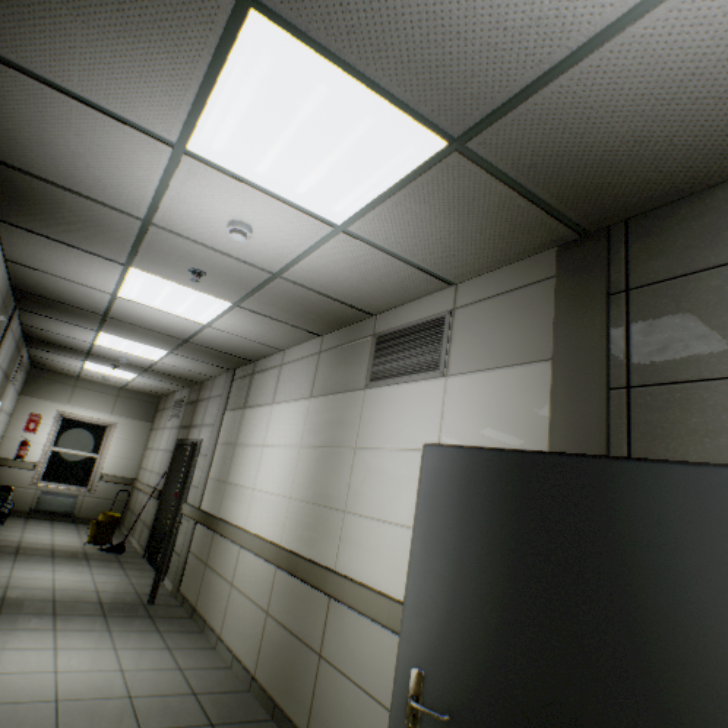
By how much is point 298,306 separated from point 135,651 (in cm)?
362

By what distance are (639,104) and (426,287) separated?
6.17 ft

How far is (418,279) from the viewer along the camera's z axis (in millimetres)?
3387

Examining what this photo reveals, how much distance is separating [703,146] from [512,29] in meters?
0.96

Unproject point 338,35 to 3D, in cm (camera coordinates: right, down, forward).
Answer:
(-9, -119, 163)

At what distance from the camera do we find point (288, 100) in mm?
1953

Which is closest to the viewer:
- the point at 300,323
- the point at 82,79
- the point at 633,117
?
the point at 633,117

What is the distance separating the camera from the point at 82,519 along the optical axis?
1109 cm

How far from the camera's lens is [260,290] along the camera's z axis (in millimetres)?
4051

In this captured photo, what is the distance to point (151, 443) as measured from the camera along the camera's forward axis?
11559 mm

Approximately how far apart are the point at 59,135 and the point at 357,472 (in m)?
2.95

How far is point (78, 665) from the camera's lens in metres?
3.99

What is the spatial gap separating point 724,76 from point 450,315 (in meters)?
1.97

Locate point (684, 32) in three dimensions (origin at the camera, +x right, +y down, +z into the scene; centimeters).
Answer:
(101, -105, 146)

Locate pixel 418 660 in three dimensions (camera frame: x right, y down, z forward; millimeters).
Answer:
(237, 1296, 2126)

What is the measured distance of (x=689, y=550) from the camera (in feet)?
5.42

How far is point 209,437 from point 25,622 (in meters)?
3.25

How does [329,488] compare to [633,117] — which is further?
[329,488]

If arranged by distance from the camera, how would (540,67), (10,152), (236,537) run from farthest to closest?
(236,537)
(10,152)
(540,67)

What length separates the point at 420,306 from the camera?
12.1 feet

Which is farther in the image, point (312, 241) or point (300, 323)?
point (300, 323)

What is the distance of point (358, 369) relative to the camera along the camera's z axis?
166 inches

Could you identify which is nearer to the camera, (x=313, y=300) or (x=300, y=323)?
(x=313, y=300)
